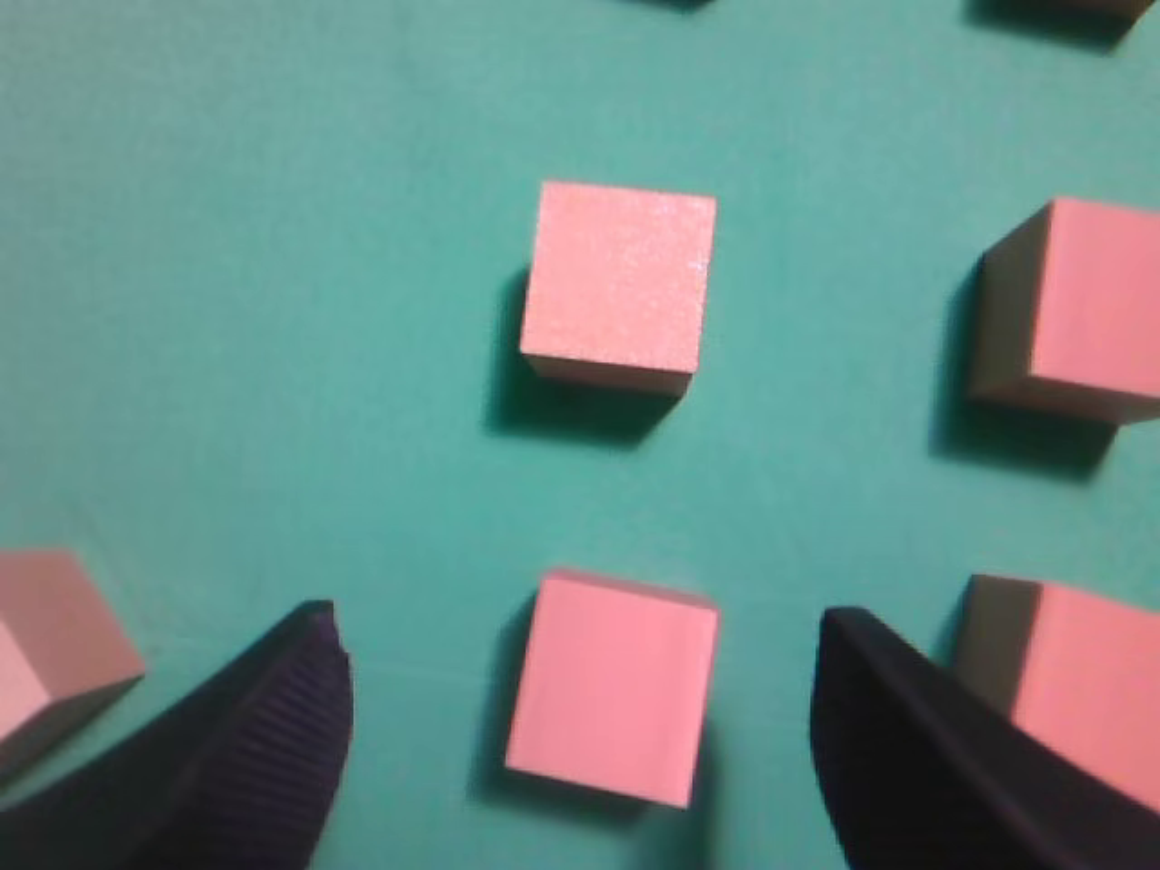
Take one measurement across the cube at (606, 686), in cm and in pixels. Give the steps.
Physical size: about 3.0 cm
Edge pixels: (522, 669), (706, 706)
Apparent size = sqrt((706 - 522)^2 + (706 - 669)^2) = 188 px
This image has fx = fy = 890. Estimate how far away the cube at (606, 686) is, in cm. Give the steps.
Distance from the camera = focal length * physical size / apparent size = 890 * 3.0 / 188 = 14.2 cm
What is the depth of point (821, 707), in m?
0.114
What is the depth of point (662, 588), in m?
0.170
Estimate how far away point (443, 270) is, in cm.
18.5
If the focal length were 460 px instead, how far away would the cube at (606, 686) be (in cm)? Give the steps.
Distance from the camera = focal length * physical size / apparent size = 460 * 3.0 / 188 = 7.3 cm
